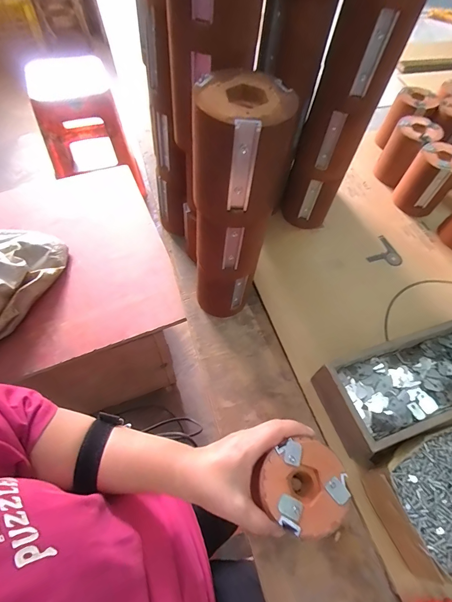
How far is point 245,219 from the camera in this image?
0.300m

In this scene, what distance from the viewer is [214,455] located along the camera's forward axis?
1.007 ft

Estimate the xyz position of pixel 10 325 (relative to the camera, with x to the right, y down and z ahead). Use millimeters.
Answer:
(-447, 51, 655)

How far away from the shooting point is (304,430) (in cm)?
30.9

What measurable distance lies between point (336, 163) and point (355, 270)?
172 mm

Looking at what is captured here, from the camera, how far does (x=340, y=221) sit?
572 millimetres

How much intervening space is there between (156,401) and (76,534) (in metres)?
0.899

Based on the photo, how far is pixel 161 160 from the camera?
44.8cm

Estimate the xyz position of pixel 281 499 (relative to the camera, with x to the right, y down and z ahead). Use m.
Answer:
(0.048, 0.174, 0.277)

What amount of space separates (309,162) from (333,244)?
0.147 m

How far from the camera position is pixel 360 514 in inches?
13.74

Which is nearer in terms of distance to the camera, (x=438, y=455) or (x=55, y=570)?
(x=55, y=570)

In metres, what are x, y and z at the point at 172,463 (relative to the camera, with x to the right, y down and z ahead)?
(-0.050, 0.153, 0.299)

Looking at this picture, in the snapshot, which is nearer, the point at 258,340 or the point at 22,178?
the point at 258,340

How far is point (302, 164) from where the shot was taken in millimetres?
480

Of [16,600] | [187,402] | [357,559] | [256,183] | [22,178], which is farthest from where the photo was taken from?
[22,178]

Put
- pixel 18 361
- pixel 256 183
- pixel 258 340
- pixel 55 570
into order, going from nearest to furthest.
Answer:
pixel 55 570 → pixel 256 183 → pixel 258 340 → pixel 18 361

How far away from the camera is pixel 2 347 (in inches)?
25.84

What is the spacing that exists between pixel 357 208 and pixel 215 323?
14.04 inches

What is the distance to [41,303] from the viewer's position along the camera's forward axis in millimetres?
717

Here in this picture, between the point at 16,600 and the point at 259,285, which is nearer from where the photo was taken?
the point at 16,600

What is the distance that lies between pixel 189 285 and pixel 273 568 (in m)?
0.366

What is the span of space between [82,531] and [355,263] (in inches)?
19.46
